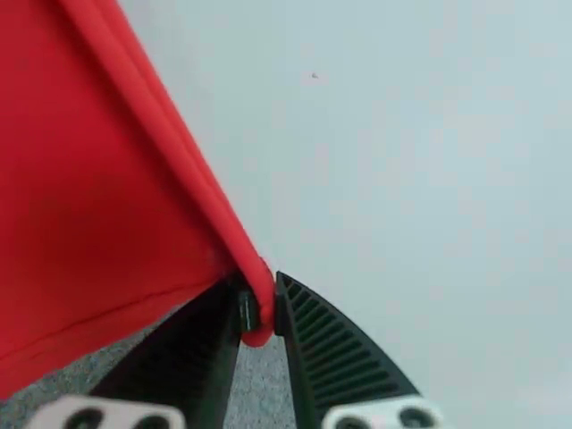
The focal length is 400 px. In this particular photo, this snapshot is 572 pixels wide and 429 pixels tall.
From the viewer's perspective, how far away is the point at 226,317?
0.11 metres

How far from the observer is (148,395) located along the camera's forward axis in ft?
0.26

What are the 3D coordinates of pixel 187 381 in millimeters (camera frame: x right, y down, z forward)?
(-22, 35, 84)

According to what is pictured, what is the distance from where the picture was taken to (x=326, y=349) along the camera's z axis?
9.7 cm

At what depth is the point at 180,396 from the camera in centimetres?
8.0

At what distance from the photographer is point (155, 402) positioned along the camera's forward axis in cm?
7.6

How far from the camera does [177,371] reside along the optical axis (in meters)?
0.09

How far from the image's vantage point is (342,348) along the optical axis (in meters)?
0.10

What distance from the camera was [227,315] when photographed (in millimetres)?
111

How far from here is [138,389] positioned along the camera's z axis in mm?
79

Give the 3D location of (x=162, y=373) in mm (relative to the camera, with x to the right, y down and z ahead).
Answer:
(-28, 33, 85)
